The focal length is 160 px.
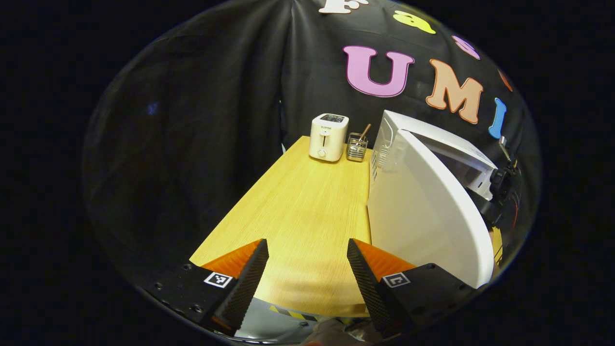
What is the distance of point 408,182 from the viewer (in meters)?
0.200

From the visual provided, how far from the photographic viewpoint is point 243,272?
0.076m

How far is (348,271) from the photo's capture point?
0.238 metres

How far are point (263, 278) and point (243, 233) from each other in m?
0.121

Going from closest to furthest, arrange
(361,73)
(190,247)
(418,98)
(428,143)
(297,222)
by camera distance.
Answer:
(428,143) < (297,222) < (190,247) < (418,98) < (361,73)

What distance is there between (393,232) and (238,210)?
1.130 feet

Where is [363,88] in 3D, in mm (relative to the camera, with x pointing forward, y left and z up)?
(584, -256, 444)

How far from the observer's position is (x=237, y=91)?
0.444m

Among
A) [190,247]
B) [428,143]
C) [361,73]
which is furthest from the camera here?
[361,73]

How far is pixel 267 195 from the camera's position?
40.4 centimetres

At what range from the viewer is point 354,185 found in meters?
0.472

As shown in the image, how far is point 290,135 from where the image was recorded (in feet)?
2.669

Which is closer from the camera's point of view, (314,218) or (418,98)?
(314,218)

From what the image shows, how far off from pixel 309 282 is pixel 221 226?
0.237 meters

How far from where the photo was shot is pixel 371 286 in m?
0.064

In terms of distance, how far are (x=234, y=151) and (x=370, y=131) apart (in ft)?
2.035

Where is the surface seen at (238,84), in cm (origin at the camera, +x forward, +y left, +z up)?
(42.9, 24.9, 36.5)

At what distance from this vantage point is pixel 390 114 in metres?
0.400

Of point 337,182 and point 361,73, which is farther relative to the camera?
point 361,73

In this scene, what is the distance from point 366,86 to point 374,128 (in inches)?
9.27

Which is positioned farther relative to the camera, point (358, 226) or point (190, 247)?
point (190, 247)

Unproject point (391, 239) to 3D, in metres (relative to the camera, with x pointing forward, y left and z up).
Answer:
(0.206, -0.139, -0.123)

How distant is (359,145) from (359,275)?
1.855ft
